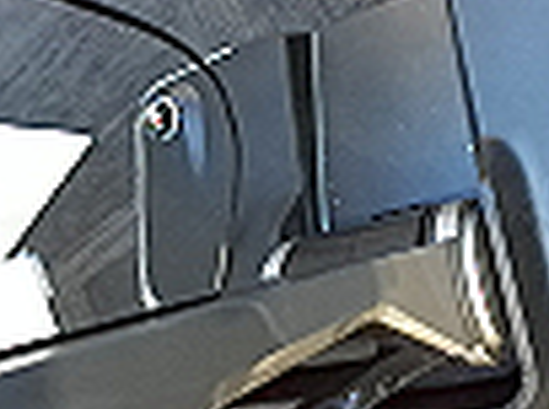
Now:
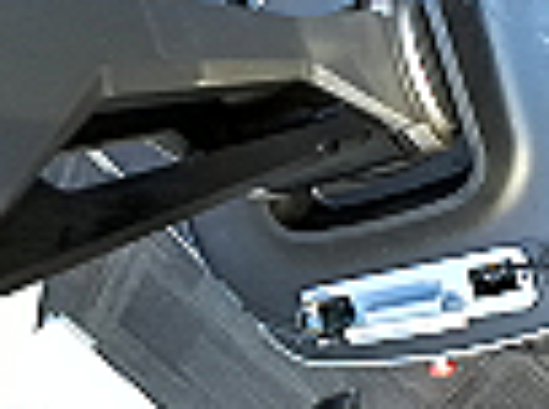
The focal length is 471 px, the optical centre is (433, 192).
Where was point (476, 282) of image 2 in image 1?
out of view
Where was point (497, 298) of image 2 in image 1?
out of view
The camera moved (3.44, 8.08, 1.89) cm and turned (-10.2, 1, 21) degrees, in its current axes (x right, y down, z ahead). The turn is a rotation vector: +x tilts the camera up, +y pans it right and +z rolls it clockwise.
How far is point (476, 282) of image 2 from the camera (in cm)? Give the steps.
In image 1: out of view, so can't triangulate
Depth by eye ≈ 38.0 cm
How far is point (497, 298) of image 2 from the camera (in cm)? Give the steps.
In image 1: out of view, so can't triangulate
Depth by eye ≈ 37.8 cm
